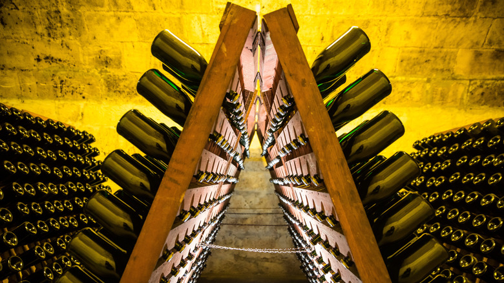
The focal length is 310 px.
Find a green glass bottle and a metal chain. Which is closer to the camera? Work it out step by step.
Green glass bottle: pixel (340, 56), depth ≈ 78.5 cm
Metal chain: pixel (260, 249), depth ≈ 119.2 cm
Depths: 78.5 < 119.2
Answer: green glass bottle
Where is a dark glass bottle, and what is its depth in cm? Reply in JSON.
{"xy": [358, 97], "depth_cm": 78.6}
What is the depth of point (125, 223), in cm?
74.0
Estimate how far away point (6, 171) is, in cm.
114.5
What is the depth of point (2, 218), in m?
1.10
